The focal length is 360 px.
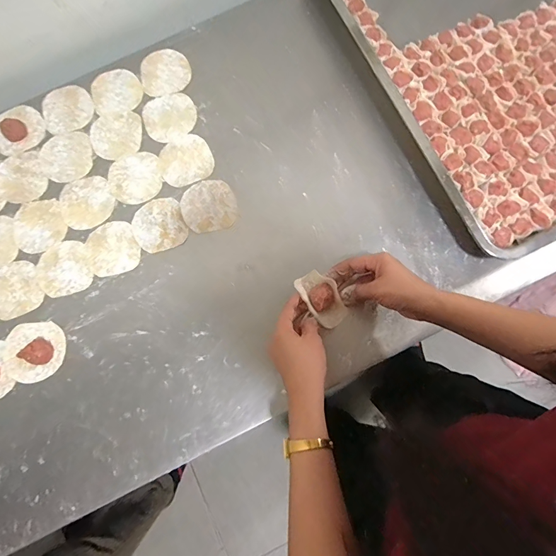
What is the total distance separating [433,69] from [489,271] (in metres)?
0.302

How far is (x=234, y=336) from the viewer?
0.497 metres

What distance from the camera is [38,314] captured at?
511 mm

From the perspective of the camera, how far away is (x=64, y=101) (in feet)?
1.891

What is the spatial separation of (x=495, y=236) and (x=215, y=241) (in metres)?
0.377

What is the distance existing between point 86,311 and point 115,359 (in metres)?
0.080

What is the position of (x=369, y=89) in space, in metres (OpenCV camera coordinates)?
(0.140, -0.290, 0.559)

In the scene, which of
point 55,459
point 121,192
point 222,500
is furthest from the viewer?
point 222,500

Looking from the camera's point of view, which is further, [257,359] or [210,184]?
[210,184]

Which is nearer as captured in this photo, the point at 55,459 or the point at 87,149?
the point at 55,459

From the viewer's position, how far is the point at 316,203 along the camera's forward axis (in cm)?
53.0

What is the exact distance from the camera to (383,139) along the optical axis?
546 mm

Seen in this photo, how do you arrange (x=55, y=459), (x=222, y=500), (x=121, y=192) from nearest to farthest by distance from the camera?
(x=55, y=459) < (x=121, y=192) < (x=222, y=500)

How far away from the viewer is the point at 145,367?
0.501 metres

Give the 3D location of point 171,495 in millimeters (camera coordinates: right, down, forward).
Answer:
(-339, 690, 1154)

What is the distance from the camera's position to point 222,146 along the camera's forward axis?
1.810 ft

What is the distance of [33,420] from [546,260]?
0.740 meters

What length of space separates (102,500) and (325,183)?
0.518m

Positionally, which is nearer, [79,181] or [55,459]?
[55,459]

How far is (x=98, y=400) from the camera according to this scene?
490 mm

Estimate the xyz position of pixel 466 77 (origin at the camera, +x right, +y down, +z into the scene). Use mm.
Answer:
(271, -288, 524)

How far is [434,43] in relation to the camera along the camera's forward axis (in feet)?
1.749

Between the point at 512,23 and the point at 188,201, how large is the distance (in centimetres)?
54.8
